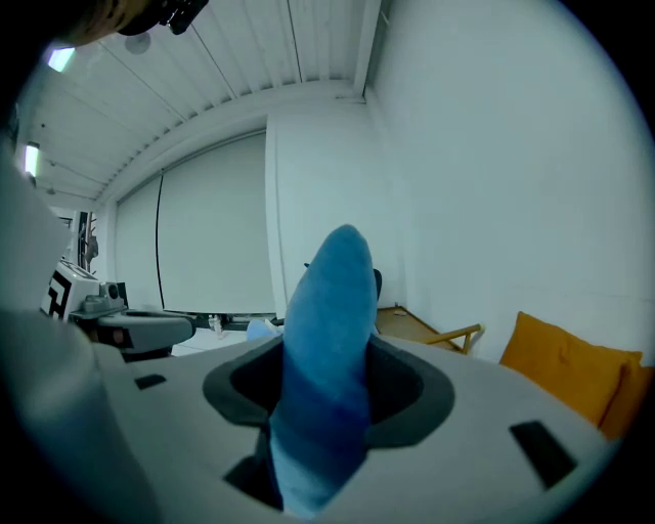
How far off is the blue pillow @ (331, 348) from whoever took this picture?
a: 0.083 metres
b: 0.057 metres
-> a
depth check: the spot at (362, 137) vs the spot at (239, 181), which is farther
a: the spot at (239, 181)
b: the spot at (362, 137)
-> a
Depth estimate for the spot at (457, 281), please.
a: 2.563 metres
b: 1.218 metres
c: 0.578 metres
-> c
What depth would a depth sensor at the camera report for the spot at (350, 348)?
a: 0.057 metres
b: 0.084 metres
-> b
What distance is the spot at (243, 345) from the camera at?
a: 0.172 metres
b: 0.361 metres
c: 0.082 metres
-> c
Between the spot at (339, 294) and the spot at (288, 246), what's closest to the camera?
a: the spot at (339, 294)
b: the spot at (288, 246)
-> a
